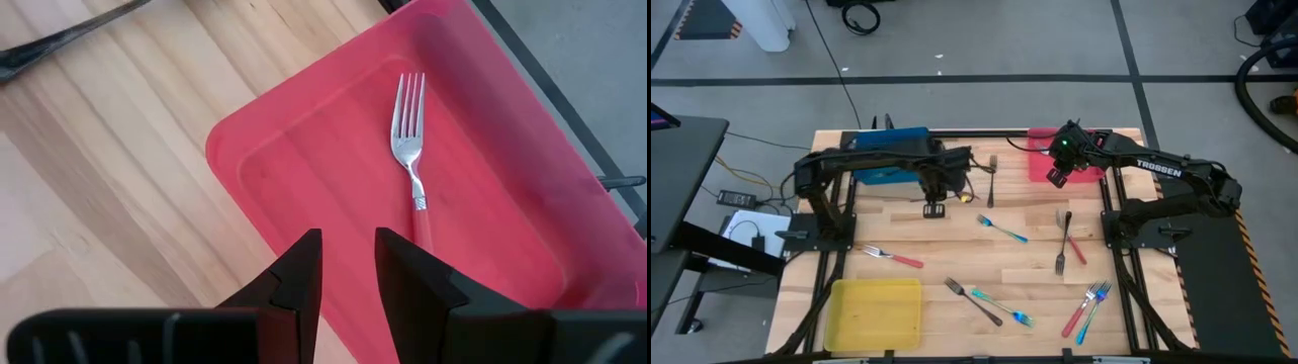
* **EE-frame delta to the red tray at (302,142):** left 24 mm; up 0 mm; forward 139 mm
